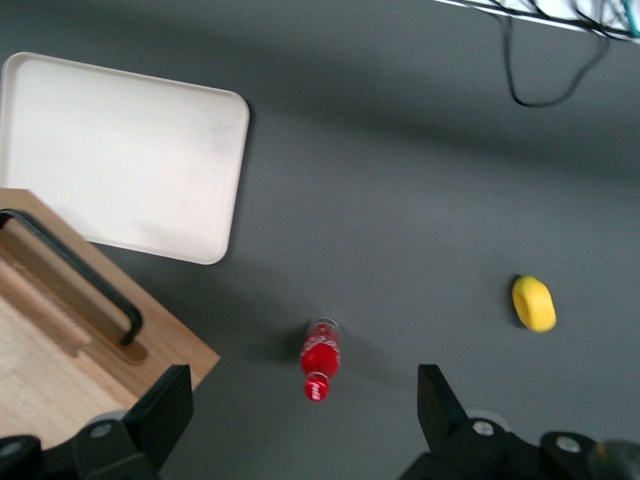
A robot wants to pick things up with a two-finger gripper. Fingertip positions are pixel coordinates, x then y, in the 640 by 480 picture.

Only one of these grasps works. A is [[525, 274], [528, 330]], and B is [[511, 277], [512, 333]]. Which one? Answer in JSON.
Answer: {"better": "A", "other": "slips"}

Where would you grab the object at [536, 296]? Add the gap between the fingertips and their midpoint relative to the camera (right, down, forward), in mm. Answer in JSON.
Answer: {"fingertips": [[505, 299], [555, 303]], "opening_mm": 78, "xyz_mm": [318, 95, 593]}

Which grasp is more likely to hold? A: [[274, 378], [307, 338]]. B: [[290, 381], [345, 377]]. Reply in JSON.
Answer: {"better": "B", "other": "misses"}

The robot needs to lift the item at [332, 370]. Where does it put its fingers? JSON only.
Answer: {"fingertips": [[293, 371], [341, 376]]}

